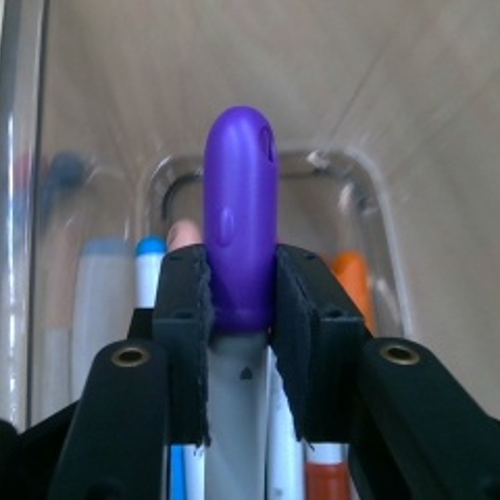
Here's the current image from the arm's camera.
Question: I'd like to know the width of the purple marker seen at column 240, row 223.
Answer: 1.7 cm

Question: What length does the purple marker seen at column 240, row 223 have?
Answer: 5.3 cm

Question: Compute the norm of the vector from the bin seen at column 15, row 209 to the purple marker seen at column 240, row 223.
Answer: 4.8 cm

Question: Which sits further from the lens, the bin seen at column 15, row 209 or the orange-capped marker seen at column 355, row 276?
Answer: The orange-capped marker

